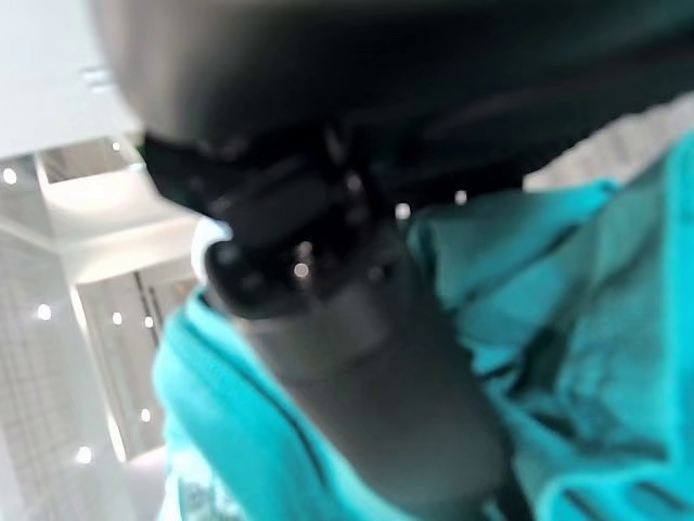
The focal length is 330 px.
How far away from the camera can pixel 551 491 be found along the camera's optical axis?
0.207ft

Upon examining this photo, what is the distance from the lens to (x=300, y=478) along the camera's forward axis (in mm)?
90

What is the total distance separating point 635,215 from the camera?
0.230ft

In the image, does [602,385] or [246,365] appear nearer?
[602,385]

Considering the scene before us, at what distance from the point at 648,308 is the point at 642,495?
3.6 centimetres

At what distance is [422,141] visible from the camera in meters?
0.06

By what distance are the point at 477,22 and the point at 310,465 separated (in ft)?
0.34

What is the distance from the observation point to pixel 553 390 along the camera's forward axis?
7.4cm

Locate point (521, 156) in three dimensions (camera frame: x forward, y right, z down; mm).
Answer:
(79, 42, -28)

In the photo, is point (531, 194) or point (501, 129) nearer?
point (501, 129)

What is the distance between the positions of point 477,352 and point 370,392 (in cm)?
3.4

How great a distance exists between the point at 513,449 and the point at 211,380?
78 mm

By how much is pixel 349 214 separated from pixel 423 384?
0.04m

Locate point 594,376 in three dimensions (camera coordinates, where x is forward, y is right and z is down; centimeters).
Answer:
(6.9, 5.2, 2.2)

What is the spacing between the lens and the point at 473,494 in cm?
7.3

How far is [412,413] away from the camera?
6.5 centimetres

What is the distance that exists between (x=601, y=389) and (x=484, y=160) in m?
0.05

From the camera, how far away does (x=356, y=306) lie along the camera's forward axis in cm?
5.7

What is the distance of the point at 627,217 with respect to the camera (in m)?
0.07

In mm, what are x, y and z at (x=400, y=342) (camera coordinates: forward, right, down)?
(62, 10, 13)
